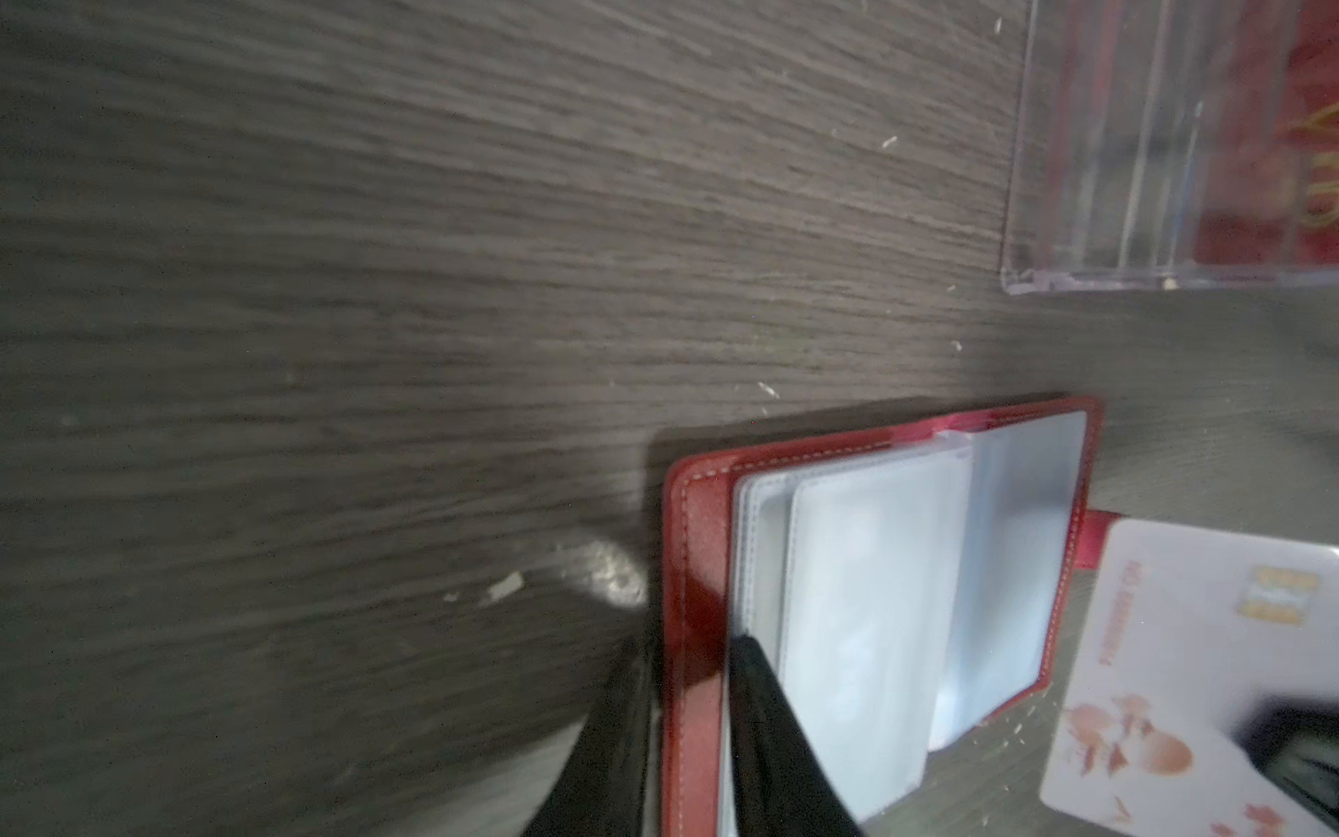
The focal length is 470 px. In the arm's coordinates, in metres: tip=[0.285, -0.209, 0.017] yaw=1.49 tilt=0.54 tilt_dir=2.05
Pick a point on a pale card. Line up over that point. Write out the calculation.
Pale card: at (1188, 653)
Where the gripper would land: (676, 674)
Gap right in the picture ≈ 0.115 m
Gap up in the picture ≈ -0.009 m (measured in the arm's xy plane; from this camera angle, the point appears above the landing spot)
Picture right, in the arm's axes = (cos(yaw), sin(yaw)) = (cos(1.49), sin(1.49)) = (0.081, 0.997)
Picture up, in the arm's axes = (-sin(yaw), cos(yaw)) = (-0.997, 0.081)
Move = gap right × picture right + gap up × picture up = 0.115 × (0.081, 0.997) + (-0.009) × (-0.997, 0.081) = (0.018, 0.114) m
Goal = tip + move = (0.285, -0.209) + (0.018, 0.114) = (0.303, -0.095) m
Distance to move = √(0.018² + 0.114²) = 0.115 m
Already lined up (within 0.02 m)? 0.115 ≥ 0.02, so no
